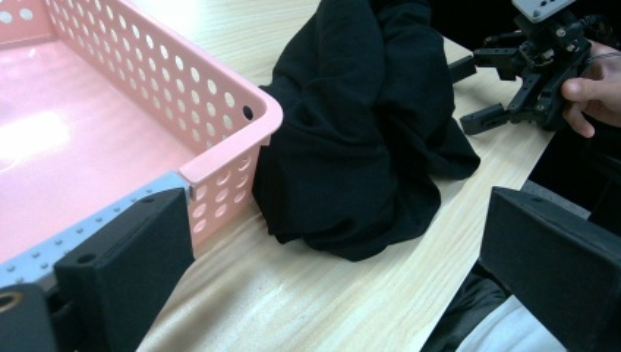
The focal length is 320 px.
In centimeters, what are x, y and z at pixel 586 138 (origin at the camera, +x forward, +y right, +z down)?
(33.9, 29.9, -4.0)

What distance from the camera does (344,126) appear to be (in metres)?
0.181

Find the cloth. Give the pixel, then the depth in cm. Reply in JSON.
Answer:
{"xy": [366, 123], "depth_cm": 18.1}

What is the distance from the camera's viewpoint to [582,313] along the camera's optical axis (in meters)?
0.063

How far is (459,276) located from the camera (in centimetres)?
21.4

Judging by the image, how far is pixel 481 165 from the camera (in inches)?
11.99

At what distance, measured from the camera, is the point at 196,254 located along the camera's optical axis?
0.186 meters

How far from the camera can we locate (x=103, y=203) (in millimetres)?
195

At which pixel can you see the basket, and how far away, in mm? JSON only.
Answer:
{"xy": [221, 110], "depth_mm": 189}

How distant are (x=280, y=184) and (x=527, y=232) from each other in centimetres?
12.6

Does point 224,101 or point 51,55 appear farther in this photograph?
point 51,55

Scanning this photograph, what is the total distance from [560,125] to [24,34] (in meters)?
0.537

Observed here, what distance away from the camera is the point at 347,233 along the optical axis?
179 millimetres

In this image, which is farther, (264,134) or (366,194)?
(366,194)

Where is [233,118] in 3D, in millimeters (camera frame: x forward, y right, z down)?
(185, -44, -33)

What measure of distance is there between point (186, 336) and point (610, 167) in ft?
1.364

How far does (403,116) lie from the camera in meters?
0.195

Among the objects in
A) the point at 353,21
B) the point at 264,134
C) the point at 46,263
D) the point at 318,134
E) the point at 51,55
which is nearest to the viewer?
the point at 46,263
